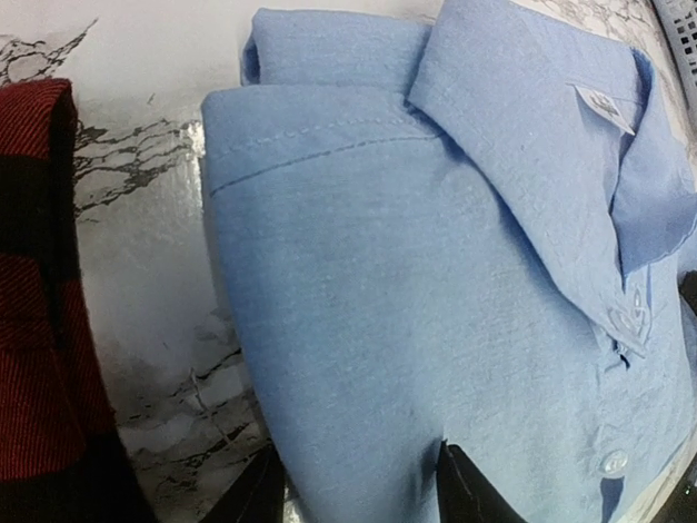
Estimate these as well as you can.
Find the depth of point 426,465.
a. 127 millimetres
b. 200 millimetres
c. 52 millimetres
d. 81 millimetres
d.
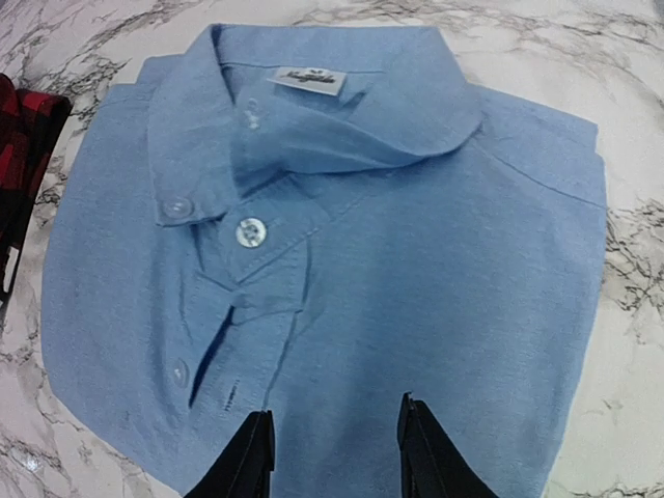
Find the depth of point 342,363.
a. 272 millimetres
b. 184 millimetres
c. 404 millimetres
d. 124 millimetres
d.
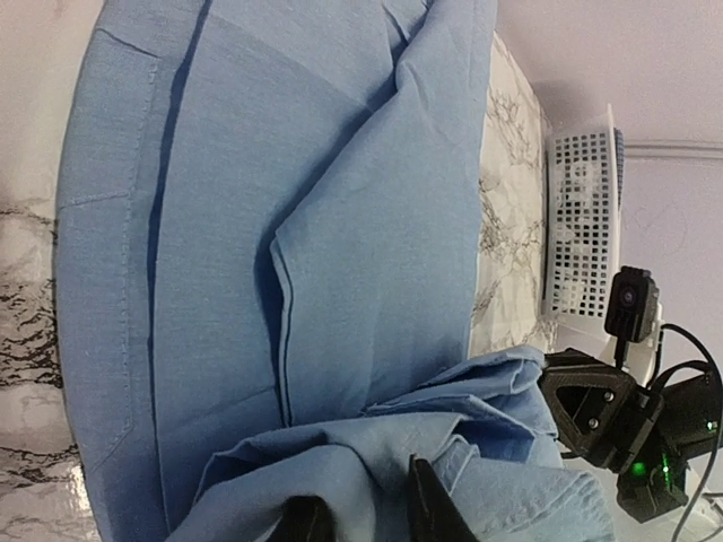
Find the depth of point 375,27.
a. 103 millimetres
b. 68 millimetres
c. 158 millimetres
c.
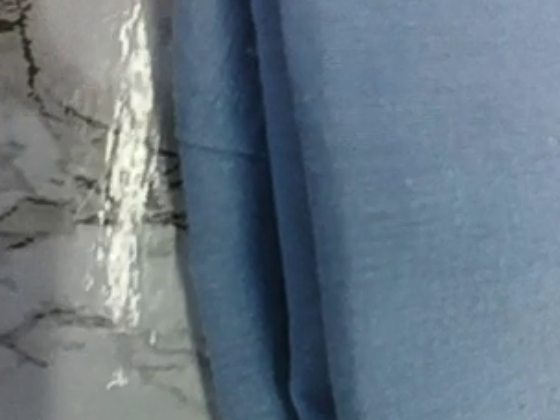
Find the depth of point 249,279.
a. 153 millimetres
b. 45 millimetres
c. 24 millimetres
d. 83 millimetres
d.
